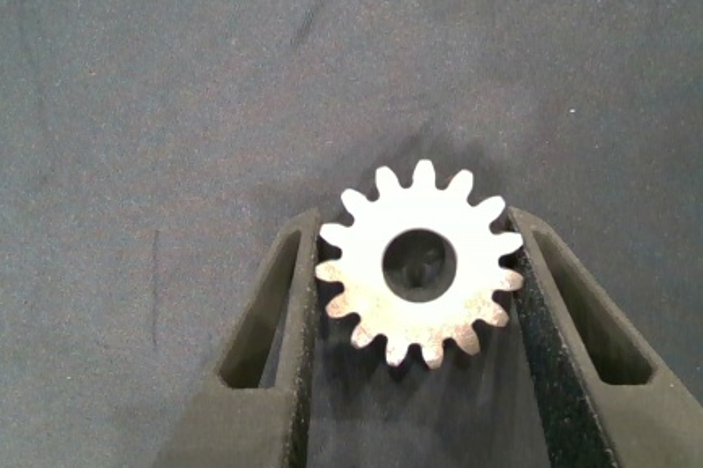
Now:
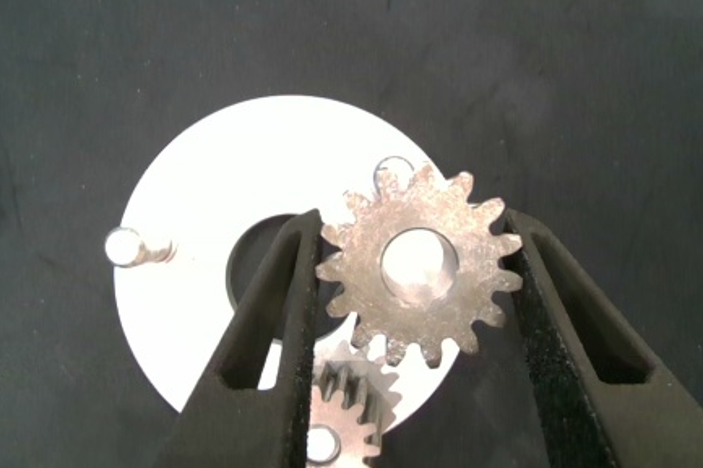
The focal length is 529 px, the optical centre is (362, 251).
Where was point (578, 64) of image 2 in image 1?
[449, 398]
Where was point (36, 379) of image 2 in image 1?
out of view
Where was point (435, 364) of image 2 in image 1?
moved
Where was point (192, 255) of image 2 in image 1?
out of view
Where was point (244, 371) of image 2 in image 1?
on the gripper
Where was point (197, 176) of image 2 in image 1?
out of view
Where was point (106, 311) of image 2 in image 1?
out of view
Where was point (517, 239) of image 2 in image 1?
on the gripper
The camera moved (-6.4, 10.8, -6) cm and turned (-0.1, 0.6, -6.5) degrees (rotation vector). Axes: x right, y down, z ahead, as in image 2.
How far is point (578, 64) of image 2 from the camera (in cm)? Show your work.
In image 1: (449, 398)
Lens distortion: small
With the camera's turn undone = (449, 398) rotated by (0.1, -0.6, 6.5) degrees = (426, 405)
Parallax in y = 405 − 64 = 341 px
Pixels from centre = 405 − 251 = 154 px
Depth = (focal length × move down − pixels from centre × move ahead) / parallax = (529 × 10.8 − 154 × (-6)) / 341 = (5713.2 − (-924)) / 341 = 6637.2 / 341 = 19.5 cm
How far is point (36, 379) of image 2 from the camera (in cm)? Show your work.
In image 1: out of view, so can't triangulate
Estimated depth ≈ 21.7 cm
